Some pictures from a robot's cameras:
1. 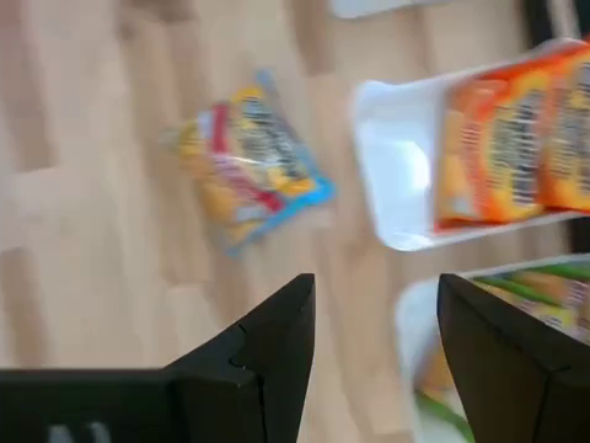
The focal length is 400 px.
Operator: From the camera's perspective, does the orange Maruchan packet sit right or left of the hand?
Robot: right
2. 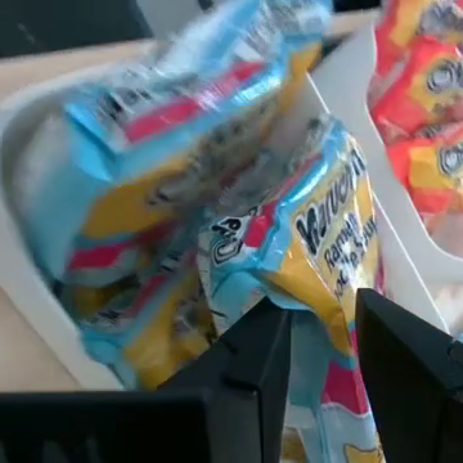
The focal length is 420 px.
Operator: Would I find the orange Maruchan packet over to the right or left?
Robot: right
